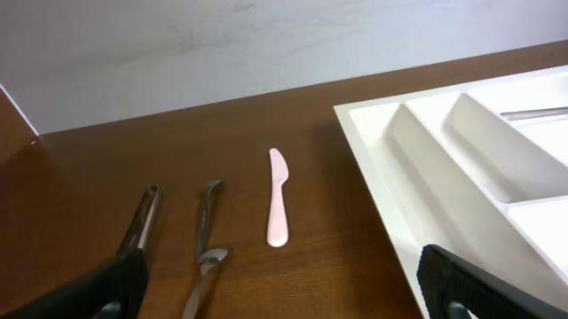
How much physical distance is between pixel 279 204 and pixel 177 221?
0.404ft

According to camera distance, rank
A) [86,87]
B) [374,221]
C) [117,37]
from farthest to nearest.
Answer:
[86,87], [117,37], [374,221]

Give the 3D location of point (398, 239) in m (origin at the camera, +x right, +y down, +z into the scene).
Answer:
(0.087, 0.062, 0.222)

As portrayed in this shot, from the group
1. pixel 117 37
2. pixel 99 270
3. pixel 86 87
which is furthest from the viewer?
pixel 86 87

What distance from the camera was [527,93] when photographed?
15.33 inches

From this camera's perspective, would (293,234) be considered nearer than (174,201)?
Yes

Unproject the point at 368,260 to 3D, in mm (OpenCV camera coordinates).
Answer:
(76, 92, 263)

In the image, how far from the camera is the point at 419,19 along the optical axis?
21.42 inches

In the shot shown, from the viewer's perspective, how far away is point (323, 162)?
1.278 feet

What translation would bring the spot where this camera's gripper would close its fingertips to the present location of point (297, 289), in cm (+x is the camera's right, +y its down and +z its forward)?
(1.2, 8.0, 15.7)

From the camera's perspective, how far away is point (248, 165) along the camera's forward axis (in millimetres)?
413

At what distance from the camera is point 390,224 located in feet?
0.774

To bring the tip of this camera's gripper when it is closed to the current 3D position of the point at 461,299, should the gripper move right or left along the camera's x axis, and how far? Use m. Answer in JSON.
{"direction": "right", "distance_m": 0.047}

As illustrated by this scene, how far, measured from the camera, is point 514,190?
0.298 meters

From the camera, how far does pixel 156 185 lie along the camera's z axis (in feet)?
1.346

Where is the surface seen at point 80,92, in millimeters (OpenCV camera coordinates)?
(-421, -139, 585)

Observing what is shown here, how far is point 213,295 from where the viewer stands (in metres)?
0.260

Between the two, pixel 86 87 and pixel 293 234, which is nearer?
pixel 293 234

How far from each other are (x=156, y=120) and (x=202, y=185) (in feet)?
0.889

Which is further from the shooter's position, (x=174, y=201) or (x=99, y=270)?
(x=174, y=201)

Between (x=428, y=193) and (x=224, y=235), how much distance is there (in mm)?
228

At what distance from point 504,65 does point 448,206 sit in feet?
1.345

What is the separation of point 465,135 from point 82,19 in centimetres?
65.5

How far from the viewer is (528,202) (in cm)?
23.0

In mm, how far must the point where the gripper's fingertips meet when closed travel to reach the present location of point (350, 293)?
175

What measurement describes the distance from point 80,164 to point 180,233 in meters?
0.297

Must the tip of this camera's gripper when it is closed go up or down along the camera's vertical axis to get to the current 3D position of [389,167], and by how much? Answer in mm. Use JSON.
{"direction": "up", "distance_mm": 24}
